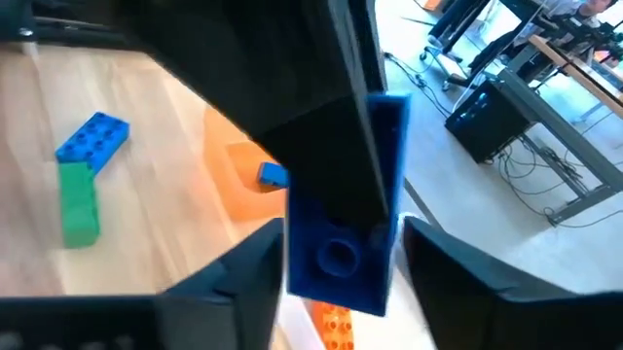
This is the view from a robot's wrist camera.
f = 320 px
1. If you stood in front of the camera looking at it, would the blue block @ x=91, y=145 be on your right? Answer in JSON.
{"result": "yes"}
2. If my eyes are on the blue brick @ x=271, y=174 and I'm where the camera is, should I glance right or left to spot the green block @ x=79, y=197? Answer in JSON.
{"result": "left"}
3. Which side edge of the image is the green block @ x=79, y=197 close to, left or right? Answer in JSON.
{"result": "left"}
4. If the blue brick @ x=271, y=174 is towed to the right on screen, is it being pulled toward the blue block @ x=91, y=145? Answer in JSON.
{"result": "no"}
